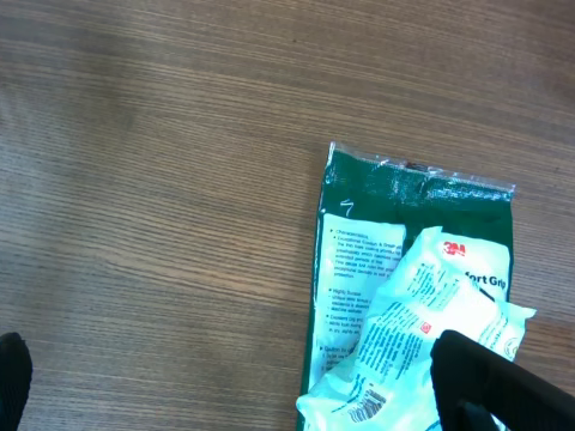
<question>What distance is the green packet at pixel (388,196) from the camera at (m)?</question>
<answer>Approximately 0.249 metres.</answer>
<question>Which direction, left or right, aligns the end effector with the green packet at pixel (388,196)?</question>
<answer>Right.</answer>
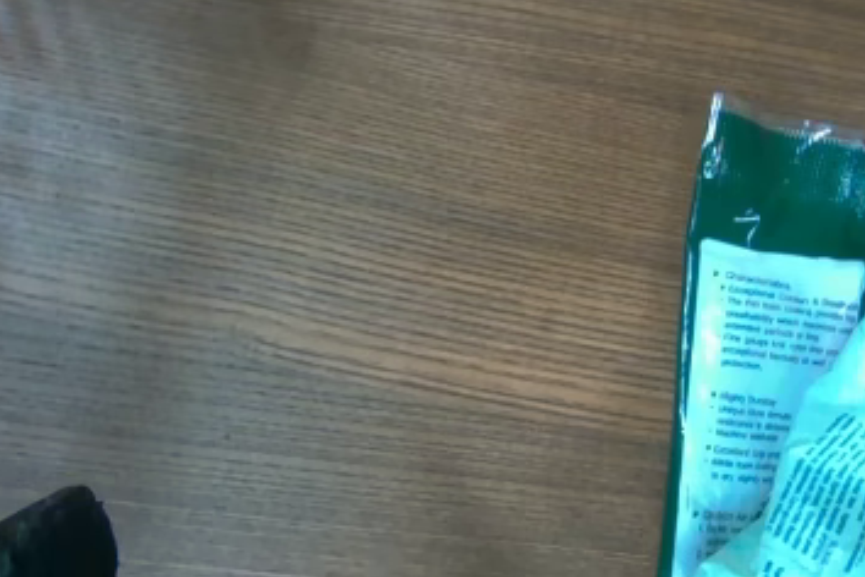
<question>What distance is the green packet at pixel (832,201) from the camera at (m)?</question>
<answer>Approximately 0.250 metres.</answer>
<question>Which direction, left or right, aligns the end effector with the green packet at pixel (832,201)?</question>
<answer>Right.</answer>
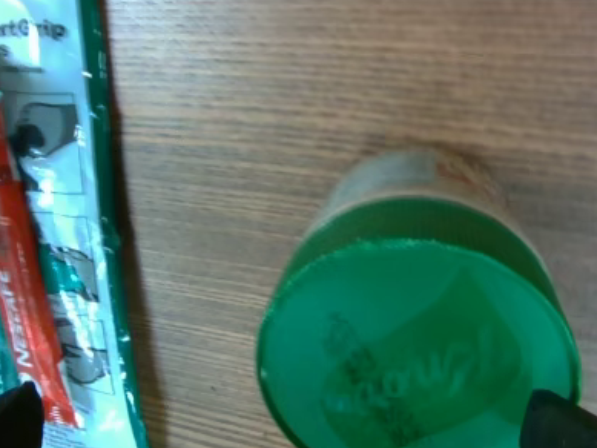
<question>What distance is the green-lidded jar at pixel (415,339) from the camera at (m)?</question>
<answer>Approximately 0.096 metres.</answer>
<question>Which direction, left or right, aligns the end effector with the green-lidded jar at pixel (415,339)?</question>
<answer>Right.</answer>
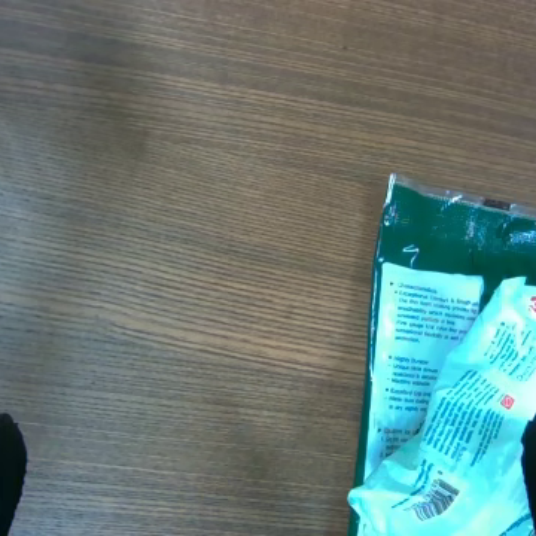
<question>What distance is the green packet at pixel (462,240) from the camera at (m)?</question>
<answer>Approximately 0.249 metres.</answer>
<question>Which direction, left or right, aligns the end effector with the green packet at pixel (462,240)?</question>
<answer>Right.</answer>
